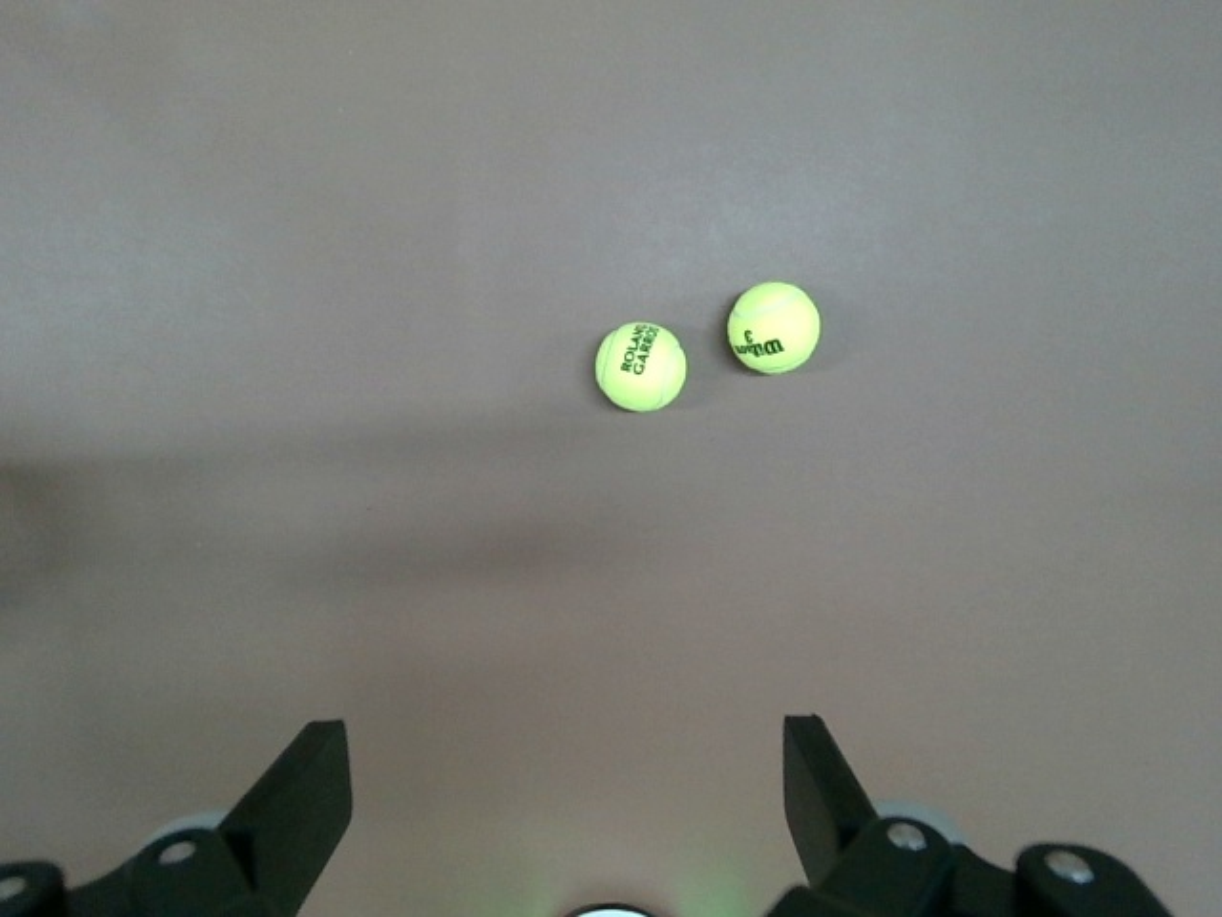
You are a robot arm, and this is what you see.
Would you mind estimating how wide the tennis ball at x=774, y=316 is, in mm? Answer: 66
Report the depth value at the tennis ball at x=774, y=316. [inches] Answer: 20.9
